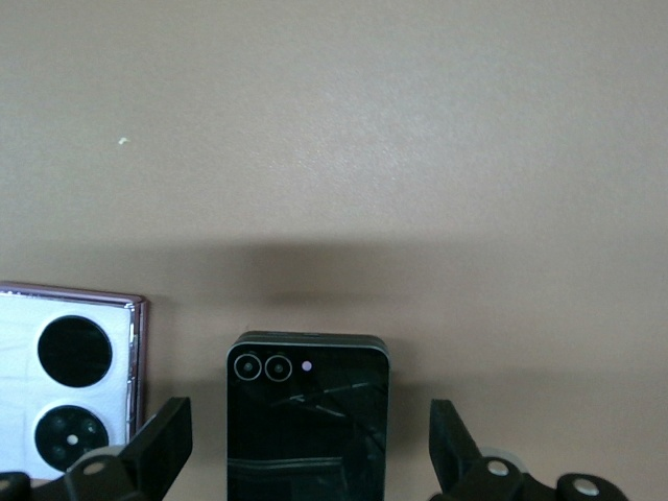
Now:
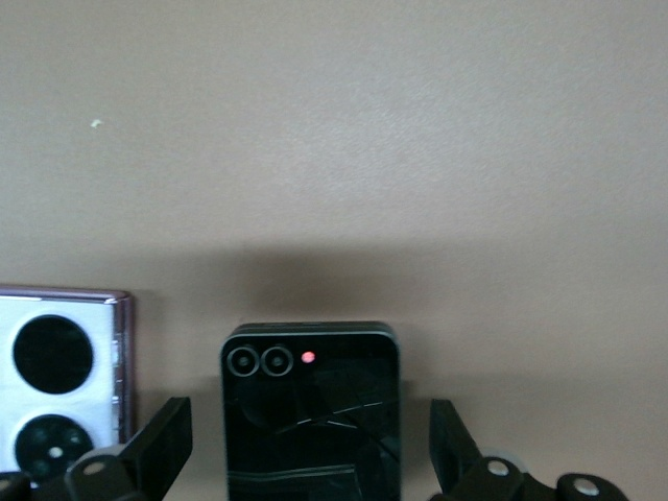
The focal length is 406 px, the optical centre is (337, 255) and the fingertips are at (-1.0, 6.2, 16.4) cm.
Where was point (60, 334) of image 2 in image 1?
[81, 333]
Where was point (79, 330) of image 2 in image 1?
[100, 330]
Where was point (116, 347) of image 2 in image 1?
[132, 347]
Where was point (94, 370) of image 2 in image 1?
[111, 367]
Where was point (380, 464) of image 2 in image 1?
[367, 463]
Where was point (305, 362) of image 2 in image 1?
[304, 370]
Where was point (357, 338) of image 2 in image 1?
[352, 351]
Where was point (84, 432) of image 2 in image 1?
[99, 423]
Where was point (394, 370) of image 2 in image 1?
[385, 379]
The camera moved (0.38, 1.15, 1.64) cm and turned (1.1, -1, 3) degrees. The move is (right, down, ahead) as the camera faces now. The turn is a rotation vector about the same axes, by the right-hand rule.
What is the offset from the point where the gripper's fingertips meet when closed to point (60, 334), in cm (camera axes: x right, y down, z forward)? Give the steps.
Same point in image 1: (81, 333)
Lens distortion: small
Corrected for the turn = (81, 333) rotated by (-1.1, 1, -3) degrees = (94, 353)
Shift in x = 94 - 60 = 34 px
Pixels from centre = 94 - 337 = -243 px
Depth = (focal length · move right - pixels from centre · move ahead) / shift = (406 · 0.38 - (-243) · 1.64) / 34 = (154.28 - (-398.52)) / 34 = 552.8 / 34 = 16.3 cm
Right of the camera ≈ -11.3 cm
Down from the camera ≈ 3.2 cm
Offset = (right, down, depth) - fingertips = (-11.3, 3.2, 16.3) - (-1.0, 6.2, 16.4) = (-10.3, -3.0, -0.1) cm
If I closed now, would that point be between the fingertips? no
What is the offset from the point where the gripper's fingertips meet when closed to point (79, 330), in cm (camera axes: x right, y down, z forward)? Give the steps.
Same point in image 1: (100, 330)
Lens distortion: small
Corrected for the turn = (100, 330) rotated by (-1.1, 1, -3) degrees = (113, 349)
Shift in x = 113 - 79 = 34 px
Pixels from centre = 113 - 337 = -224 px
Depth = (focal length · move right - pixels from centre · move ahead) / shift = (406 · 0.38 - (-224) · 1.64) / 34 = (154.28 - (-367.36)) / 34 = 521.64 / 34 = 15.3 cm
Right of the camera = (x - centre x) · depth / focal length = (79 - 337) · 15.3 / 406 = -9.7 cm
Down from the camera = (y - centre y) · depth / focal length = (330 - 255) · 15.3 / 406 = 2.8 cm
Offset = (right, down, depth) - fingertips = (-9.7, 2.8, 15.3) - (-1.0, 6.2, 16.4) = (-8.7, -3.4, -1.1) cm
If I closed now, would that point be between the fingertips? no
